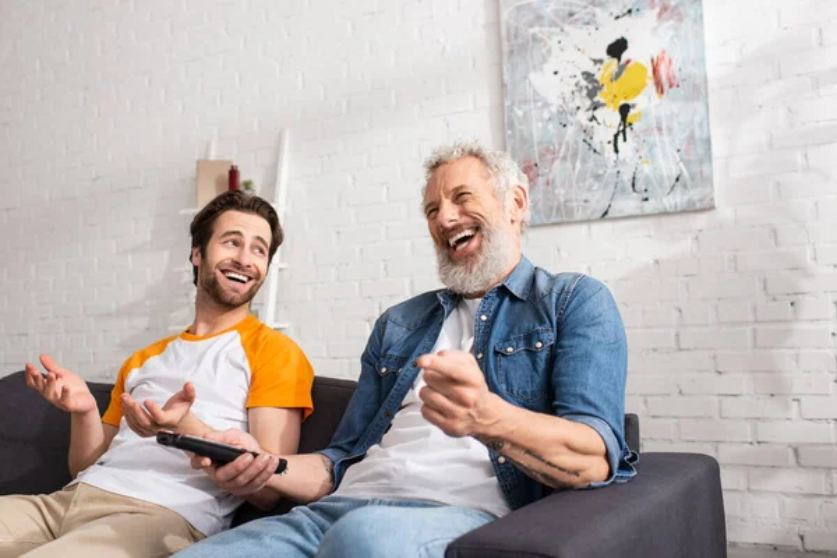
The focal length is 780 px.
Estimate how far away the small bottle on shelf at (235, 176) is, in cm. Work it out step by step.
Edges: (234, 164), (234, 190)
Physical span ≈ 12.3 cm
Span in the image = 190 − 164 = 26 px
Depth = focal length × physical span ÷ span in the image = 780 × 12.3 ÷ 26 = 369.0 cm
